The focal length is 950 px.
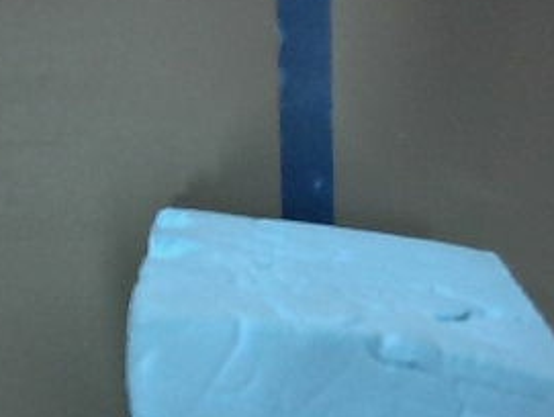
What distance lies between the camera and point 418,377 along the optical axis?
131 mm

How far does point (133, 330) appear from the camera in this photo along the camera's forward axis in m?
0.13

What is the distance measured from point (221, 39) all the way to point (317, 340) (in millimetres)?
67

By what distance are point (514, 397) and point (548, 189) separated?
0.06m

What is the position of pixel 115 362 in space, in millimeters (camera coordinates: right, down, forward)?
(-32, 31, 186)

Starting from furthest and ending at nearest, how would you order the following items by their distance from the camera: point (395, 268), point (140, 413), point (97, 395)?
point (97, 395)
point (395, 268)
point (140, 413)

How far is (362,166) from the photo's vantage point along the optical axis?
18.0cm

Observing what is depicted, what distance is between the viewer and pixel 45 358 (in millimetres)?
185

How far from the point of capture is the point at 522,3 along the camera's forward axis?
175 millimetres

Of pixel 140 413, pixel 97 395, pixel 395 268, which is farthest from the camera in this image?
pixel 97 395

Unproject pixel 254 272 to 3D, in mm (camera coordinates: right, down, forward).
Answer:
(-4, 10, 151)

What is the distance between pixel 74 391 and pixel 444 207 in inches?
3.20

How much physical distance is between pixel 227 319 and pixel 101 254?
0.06 m

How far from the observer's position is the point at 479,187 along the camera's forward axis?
0.18m

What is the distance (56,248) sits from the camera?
18.0 centimetres

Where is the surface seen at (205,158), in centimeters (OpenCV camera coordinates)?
(-1.4, -0.9, 17.8)

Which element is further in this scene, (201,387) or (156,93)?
(156,93)

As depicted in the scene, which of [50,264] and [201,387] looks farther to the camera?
[50,264]

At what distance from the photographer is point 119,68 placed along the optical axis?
174mm

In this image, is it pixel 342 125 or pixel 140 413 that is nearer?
pixel 140 413

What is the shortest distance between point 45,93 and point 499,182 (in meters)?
0.09

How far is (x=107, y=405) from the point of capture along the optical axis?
0.19 m
